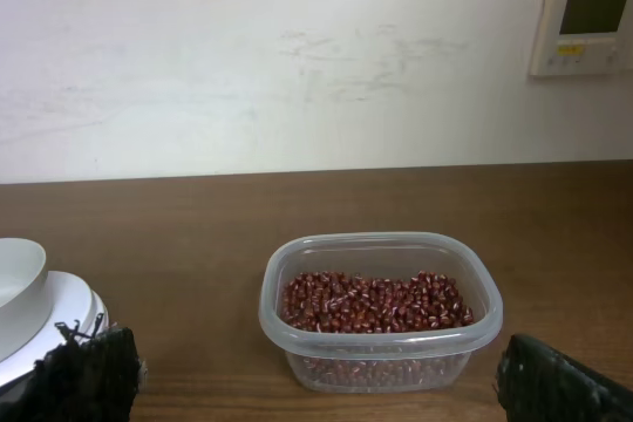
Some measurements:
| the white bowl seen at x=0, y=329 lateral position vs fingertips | Left by 21.1 centimeters. |
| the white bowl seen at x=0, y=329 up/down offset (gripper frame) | Down by 10.2 centimeters. |
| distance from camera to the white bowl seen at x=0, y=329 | 24.5 centimeters. |
